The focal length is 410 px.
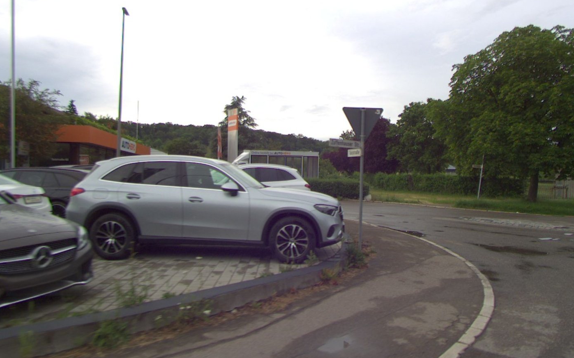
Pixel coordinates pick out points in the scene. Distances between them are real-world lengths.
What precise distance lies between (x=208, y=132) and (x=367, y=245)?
59.5 metres

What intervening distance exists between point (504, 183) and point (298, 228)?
125 feet

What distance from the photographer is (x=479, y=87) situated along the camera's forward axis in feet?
77.8

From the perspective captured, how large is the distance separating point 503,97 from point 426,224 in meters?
13.5

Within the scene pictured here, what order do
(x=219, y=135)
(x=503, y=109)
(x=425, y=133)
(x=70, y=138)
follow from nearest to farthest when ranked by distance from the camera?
(x=503, y=109) < (x=70, y=138) < (x=425, y=133) < (x=219, y=135)

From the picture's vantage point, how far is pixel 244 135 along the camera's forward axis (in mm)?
62089

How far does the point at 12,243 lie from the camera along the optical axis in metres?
3.75

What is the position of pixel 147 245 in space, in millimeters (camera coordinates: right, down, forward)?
(-2584, 1192, 7565)

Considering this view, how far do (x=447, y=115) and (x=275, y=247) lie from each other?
20.2m

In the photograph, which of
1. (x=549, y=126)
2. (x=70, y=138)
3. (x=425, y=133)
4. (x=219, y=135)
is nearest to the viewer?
(x=549, y=126)

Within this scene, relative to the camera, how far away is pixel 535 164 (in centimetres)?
2076

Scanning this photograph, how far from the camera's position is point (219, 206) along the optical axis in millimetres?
6363

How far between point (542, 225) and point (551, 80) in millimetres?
10018

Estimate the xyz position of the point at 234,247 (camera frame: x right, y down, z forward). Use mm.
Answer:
(-955, 1200, 7454)

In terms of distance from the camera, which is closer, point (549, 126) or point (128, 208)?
point (128, 208)

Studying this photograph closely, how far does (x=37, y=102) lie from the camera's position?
81.8ft

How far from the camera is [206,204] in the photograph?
20.9ft

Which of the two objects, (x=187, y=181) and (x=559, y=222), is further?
(x=559, y=222)

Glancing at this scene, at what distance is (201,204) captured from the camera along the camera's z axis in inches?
251

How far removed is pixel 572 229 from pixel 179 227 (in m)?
12.7

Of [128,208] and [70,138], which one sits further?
[70,138]

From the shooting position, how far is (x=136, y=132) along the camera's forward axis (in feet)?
176

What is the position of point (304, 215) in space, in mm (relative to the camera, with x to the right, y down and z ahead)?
(290, 588, 6693)
